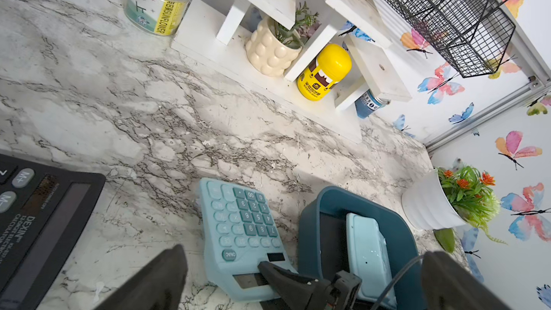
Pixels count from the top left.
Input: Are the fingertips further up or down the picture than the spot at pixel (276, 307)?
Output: The fingertips are further up in the picture.
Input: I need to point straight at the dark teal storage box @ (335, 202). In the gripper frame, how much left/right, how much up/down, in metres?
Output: Shift 0.058 m right and 0.235 m down.
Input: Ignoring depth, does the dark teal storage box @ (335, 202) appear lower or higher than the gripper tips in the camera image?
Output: In the camera image, the dark teal storage box @ (335, 202) appears higher than the gripper tips.
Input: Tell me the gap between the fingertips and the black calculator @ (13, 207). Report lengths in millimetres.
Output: I estimate 277 mm.
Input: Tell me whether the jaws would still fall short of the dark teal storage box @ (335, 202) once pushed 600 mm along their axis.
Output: no
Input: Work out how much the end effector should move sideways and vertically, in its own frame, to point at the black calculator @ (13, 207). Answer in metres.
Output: It's 0.247 m left and 0.074 m down in the gripper's frame.
